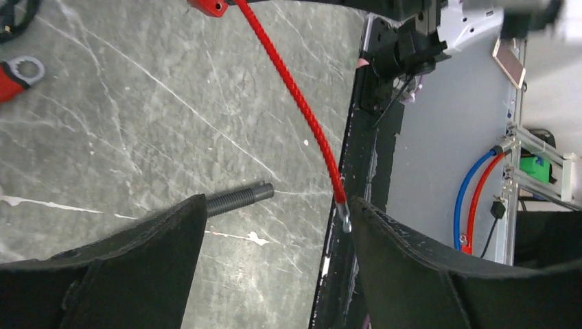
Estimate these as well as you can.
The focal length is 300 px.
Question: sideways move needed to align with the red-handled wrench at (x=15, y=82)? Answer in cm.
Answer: Left: 29.9 centimetres

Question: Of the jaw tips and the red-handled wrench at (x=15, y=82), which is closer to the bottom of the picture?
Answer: The jaw tips

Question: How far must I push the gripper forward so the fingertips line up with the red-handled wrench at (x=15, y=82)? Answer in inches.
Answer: Roughly 7.6 inches

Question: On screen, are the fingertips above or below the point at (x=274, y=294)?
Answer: Above

